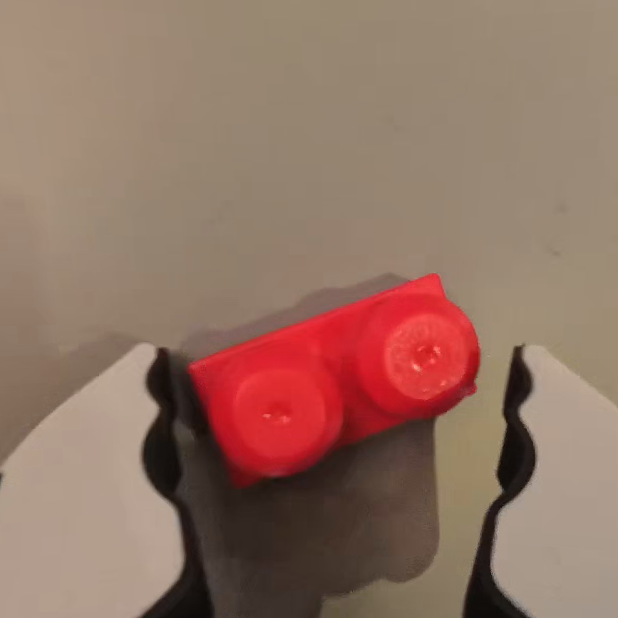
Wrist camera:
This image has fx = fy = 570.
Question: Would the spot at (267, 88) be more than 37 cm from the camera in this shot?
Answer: No.

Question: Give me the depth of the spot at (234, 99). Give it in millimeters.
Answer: 157 mm.

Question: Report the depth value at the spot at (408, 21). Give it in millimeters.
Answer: 162 mm.

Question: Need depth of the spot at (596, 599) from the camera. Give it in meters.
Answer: 0.063 m.

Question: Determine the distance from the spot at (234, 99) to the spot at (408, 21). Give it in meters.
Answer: 0.051 m.

